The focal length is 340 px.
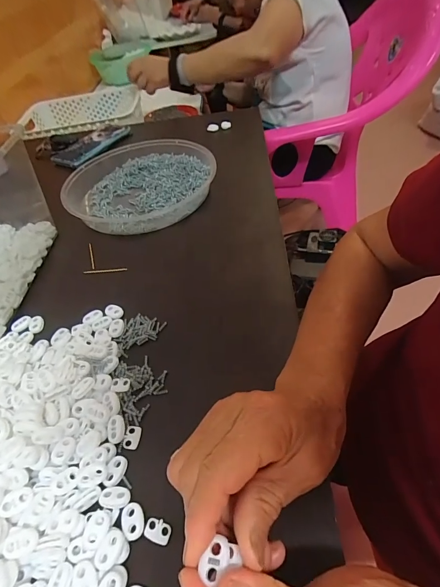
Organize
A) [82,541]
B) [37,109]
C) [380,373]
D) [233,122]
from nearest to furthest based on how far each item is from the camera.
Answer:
[82,541] < [380,373] < [233,122] < [37,109]

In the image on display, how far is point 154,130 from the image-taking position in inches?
28.21

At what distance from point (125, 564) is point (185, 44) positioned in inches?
74.91

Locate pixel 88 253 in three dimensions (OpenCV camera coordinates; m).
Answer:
(-0.177, -0.054, 0.454)

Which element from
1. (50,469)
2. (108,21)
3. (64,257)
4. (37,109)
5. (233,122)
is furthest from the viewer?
(108,21)

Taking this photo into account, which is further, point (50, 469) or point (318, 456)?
point (50, 469)

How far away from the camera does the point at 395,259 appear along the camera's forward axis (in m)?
0.291

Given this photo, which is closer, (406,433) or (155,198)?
(406,433)

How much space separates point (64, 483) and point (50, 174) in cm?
69.7

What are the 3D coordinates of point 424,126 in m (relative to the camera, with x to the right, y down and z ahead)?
(1.249, -1.018, 2.060)

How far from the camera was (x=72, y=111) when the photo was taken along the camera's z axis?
0.970m

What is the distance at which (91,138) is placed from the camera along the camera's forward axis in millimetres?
707

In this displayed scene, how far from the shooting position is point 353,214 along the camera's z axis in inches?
51.86

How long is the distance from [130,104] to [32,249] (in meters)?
0.694

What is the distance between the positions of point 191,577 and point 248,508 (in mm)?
41

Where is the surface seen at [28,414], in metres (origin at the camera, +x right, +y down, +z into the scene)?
(-0.154, 0.098, 0.272)

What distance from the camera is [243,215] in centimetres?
48.0

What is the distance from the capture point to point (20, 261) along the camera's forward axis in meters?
0.433

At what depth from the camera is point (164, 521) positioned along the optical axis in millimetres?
239

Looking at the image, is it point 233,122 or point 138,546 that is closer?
point 138,546

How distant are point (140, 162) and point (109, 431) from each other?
1.528 ft

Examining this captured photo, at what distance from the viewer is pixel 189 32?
4.750 feet

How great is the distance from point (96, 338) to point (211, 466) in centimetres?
22.1
